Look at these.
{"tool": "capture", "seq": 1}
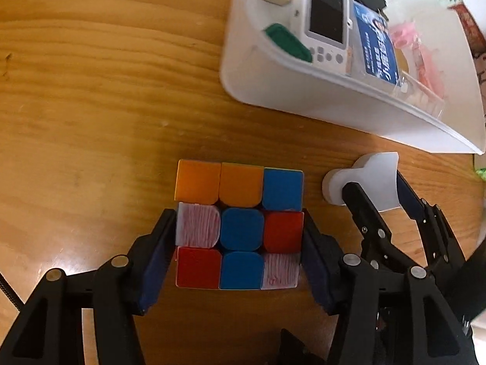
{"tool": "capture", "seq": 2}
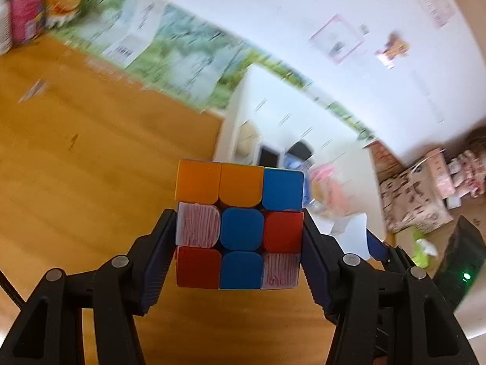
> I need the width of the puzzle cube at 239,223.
roughly 0.7 inches
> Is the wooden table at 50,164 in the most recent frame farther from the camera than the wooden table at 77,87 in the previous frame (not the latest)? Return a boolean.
true
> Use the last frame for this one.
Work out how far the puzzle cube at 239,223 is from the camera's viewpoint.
roughly 3.6 inches
